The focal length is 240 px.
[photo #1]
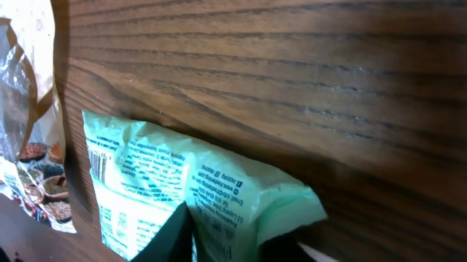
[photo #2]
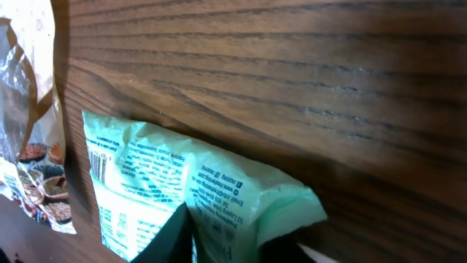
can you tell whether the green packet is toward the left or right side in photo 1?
Left
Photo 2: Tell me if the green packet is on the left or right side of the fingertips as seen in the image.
Left
